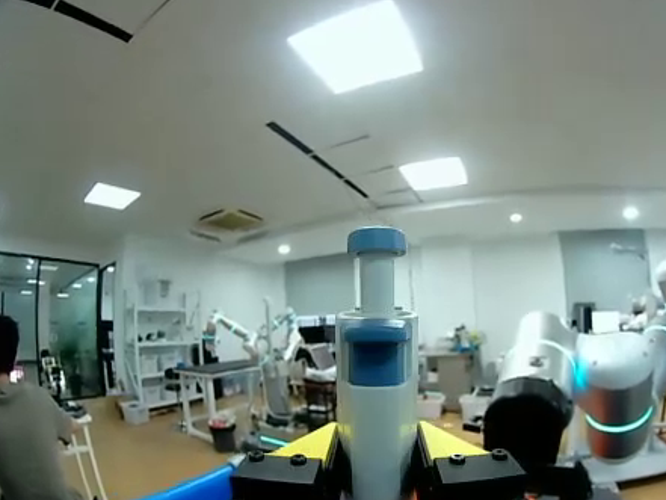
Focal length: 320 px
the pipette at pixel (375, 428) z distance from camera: 7.9 cm.
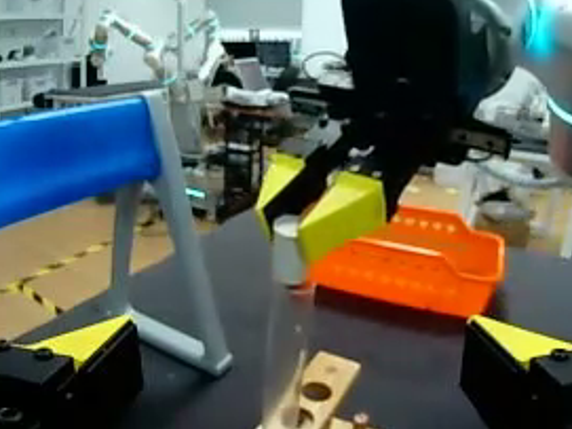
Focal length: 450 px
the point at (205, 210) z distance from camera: 279.7 cm.
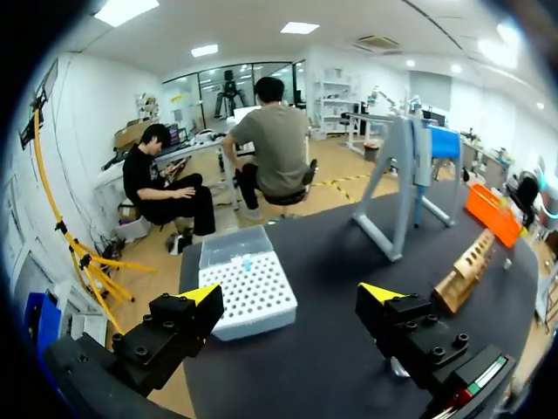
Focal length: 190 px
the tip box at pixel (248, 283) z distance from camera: 24.8 cm.
